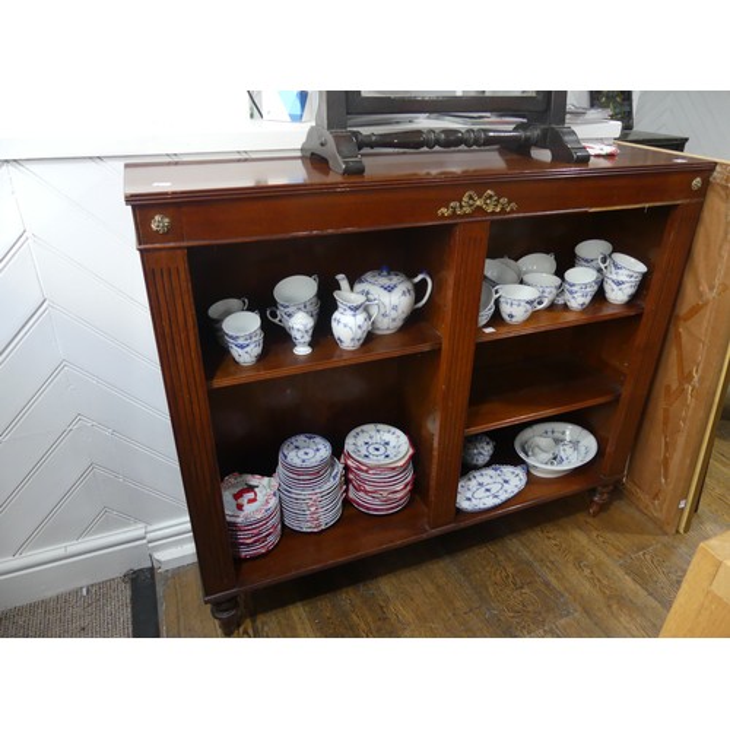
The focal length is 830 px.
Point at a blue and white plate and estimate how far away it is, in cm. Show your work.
Position in the image: (489, 486)
Opposite edges: (457, 500), (526, 472)
Apparent size = sqrt((526 - 457)**2 + (500 - 472)**2) = 74 px
True size ~ 21.5 cm
Depth = focal length * true size / apparent size = 830 * 21.5 / 74 = 241.1 cm
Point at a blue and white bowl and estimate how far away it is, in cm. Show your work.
Position in the image: (555, 447)
Opposite edges: (516, 448), (597, 446)
Apparent size = sqrt((597 - 516)**2 + (448 - 446)**2) = 81 px
True size ~ 25.5 cm
Depth = focal length * true size / apparent size = 830 * 25.5 / 81 = 261.3 cm
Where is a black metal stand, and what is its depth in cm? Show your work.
Position in the image: (446, 137)
Opposite edges: (302, 146), (577, 140)
Apparent size = sqrt((577 - 302)**2 + (146 - 140)**2) = 275 px
True size ~ 63.9 cm
Depth = focal length * true size / apparent size = 830 * 63.9 / 275 = 192.9 cm
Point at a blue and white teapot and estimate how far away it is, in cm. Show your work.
Position in the image: (390, 295)
Opposite edges: (340, 285), (425, 302)
Apparent size = sqrt((425 - 340)**2 + (302 - 285)**2) = 87 px
True size ~ 20.9 cm
Depth = focal length * true size / apparent size = 830 * 20.9 / 87 = 199.4 cm
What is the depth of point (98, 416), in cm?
216.3
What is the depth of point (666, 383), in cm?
244.6
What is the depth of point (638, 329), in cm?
230.6
